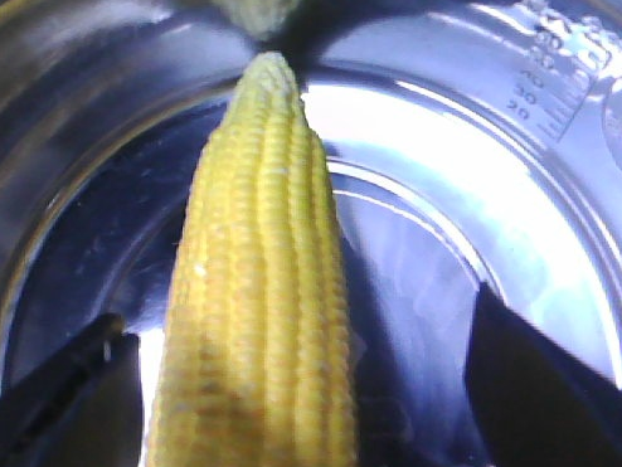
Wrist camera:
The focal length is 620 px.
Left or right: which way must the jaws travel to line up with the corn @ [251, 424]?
left
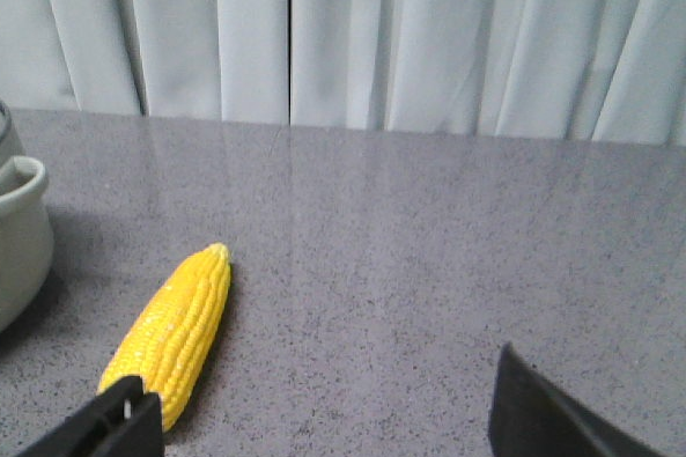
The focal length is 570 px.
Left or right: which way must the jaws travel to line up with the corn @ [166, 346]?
left
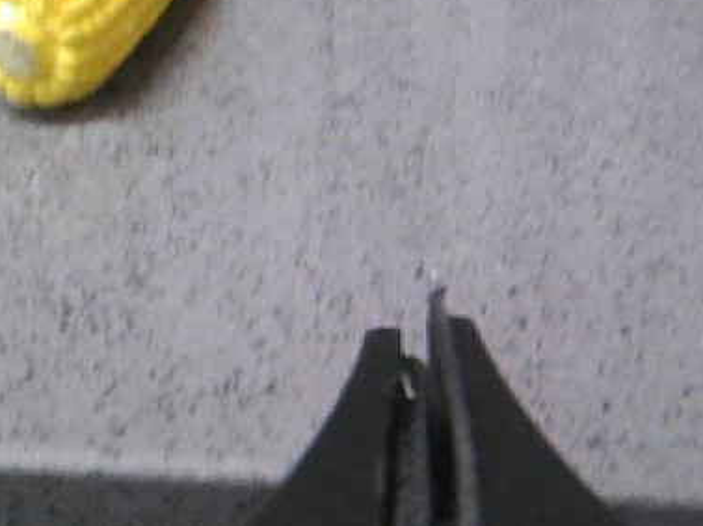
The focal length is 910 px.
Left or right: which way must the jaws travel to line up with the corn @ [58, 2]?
left
